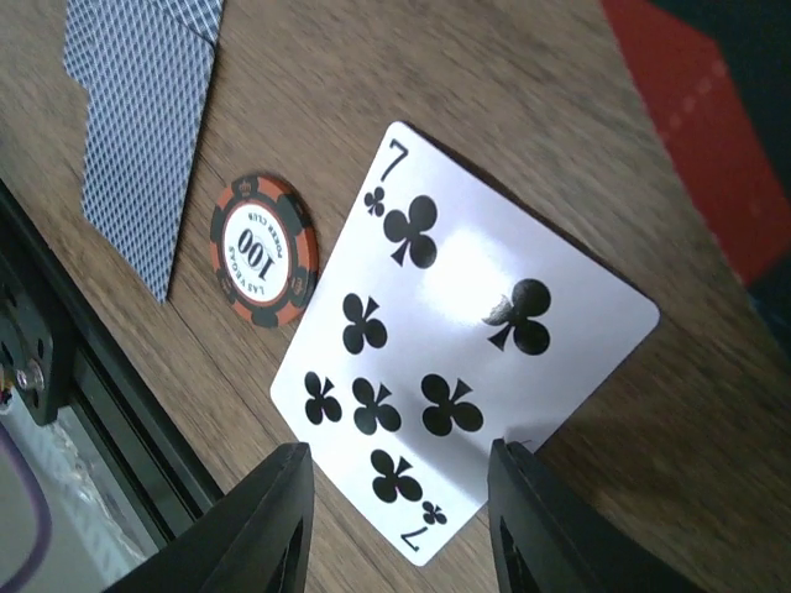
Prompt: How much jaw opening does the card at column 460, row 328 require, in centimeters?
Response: 6.1cm

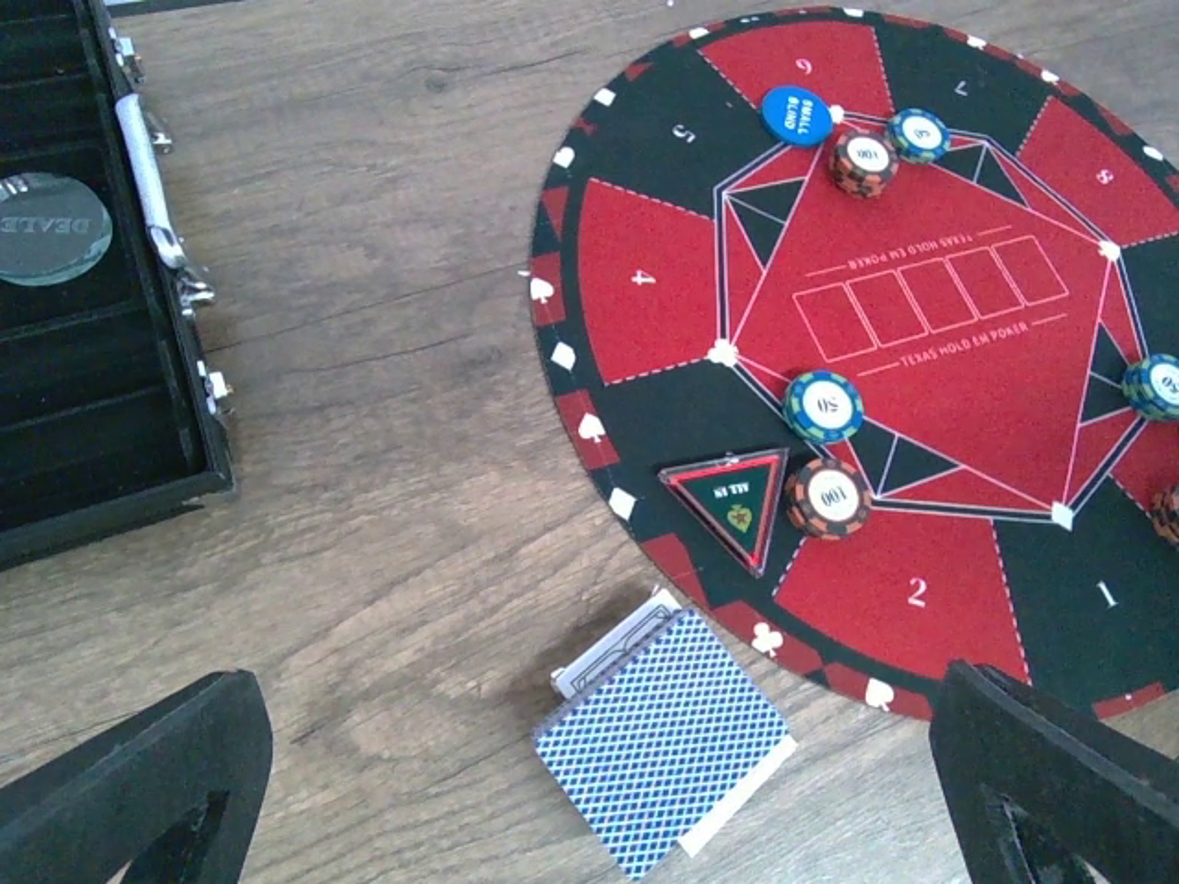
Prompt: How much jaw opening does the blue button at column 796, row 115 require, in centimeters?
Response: 4.8cm

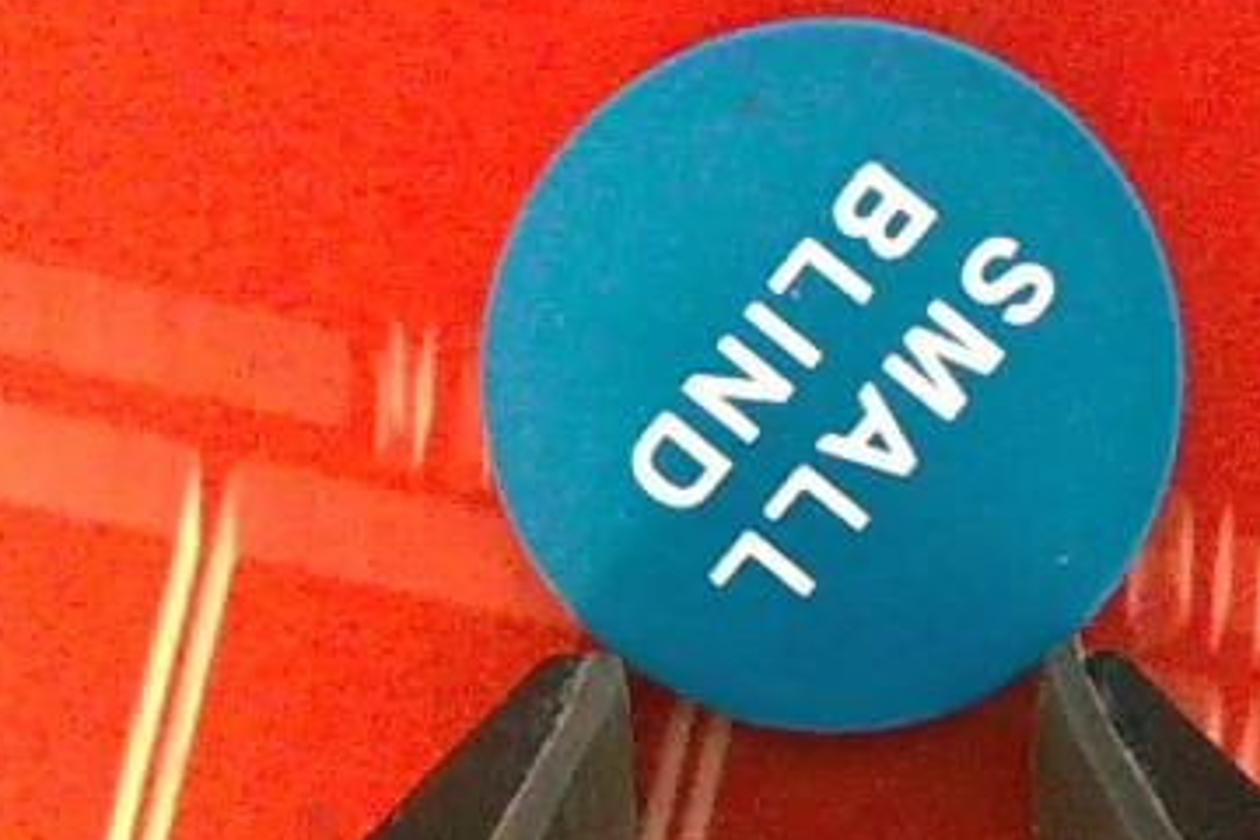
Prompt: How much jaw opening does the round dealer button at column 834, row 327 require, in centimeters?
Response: 4.7cm

